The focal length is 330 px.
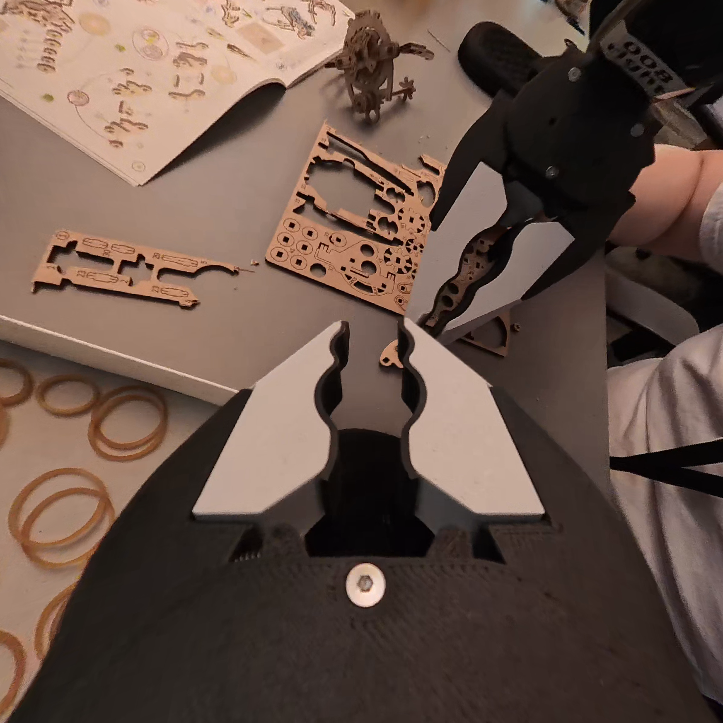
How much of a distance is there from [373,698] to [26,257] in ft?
0.708

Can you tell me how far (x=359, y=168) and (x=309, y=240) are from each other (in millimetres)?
82

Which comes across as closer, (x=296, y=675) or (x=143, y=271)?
(x=296, y=675)

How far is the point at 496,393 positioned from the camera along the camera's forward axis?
91 mm

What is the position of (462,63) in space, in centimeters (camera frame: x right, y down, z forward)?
(11.3, -33.4, 35.9)

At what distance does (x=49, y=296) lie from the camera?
0.520 feet

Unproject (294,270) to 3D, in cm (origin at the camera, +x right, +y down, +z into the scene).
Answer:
(-4.0, -5.6, 20.2)

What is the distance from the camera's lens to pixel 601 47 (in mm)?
138

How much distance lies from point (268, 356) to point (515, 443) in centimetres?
13.9

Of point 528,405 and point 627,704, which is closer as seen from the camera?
point 627,704

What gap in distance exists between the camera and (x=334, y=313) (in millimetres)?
206

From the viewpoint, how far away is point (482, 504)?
0.065 m

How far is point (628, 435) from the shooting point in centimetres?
31.8

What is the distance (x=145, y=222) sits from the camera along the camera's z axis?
18.5 centimetres

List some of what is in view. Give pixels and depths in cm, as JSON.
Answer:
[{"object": "grey table", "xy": [219, 213], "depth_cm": 20.1}]

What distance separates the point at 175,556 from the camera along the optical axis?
0.197 feet

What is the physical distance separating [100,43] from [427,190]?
0.226m

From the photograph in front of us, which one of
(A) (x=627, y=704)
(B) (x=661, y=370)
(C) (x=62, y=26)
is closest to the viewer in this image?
(A) (x=627, y=704)
